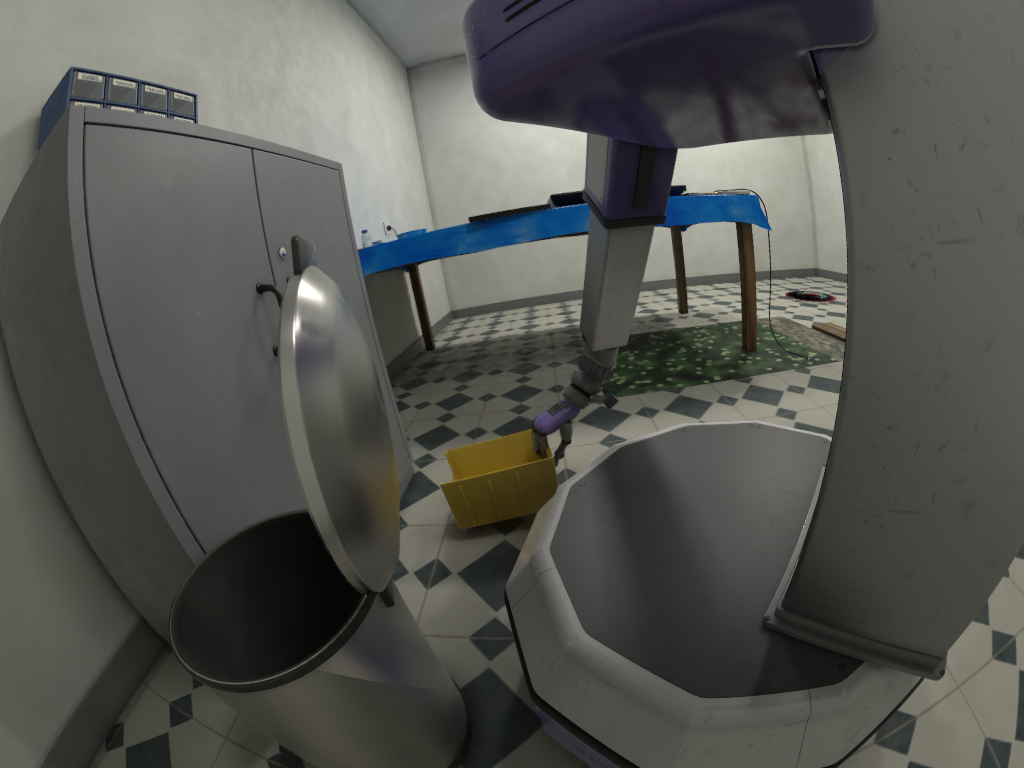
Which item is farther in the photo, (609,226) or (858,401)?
(609,226)

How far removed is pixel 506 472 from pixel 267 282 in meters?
0.569

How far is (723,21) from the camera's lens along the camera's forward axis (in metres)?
0.105

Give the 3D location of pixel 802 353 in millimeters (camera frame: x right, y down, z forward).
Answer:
(1300, -137, 1423)

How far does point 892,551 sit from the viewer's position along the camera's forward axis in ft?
0.538

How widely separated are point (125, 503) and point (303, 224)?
1.988ft

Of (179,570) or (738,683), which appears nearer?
(738,683)

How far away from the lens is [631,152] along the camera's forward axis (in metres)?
0.394

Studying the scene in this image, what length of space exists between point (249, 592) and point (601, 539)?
0.444 meters

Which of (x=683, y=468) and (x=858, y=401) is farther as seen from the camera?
(x=683, y=468)

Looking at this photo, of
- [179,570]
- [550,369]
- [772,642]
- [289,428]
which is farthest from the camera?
[550,369]

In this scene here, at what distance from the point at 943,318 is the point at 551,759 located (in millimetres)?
600

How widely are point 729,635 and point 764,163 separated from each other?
4256 mm

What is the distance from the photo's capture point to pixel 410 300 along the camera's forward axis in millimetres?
2596

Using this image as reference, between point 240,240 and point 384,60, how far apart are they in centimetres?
302.1

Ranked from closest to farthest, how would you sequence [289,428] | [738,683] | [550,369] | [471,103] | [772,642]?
[289,428] < [738,683] < [772,642] < [550,369] < [471,103]

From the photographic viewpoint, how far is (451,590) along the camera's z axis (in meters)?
0.681

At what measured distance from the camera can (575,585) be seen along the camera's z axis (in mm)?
367

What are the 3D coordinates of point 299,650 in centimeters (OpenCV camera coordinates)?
(-30.5, 38.2, 41.5)

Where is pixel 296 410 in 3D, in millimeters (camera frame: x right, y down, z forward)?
(-100, 12, 163)

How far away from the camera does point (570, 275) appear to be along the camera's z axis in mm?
3481

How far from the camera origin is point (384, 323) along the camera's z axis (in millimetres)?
2124

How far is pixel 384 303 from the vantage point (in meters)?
2.151
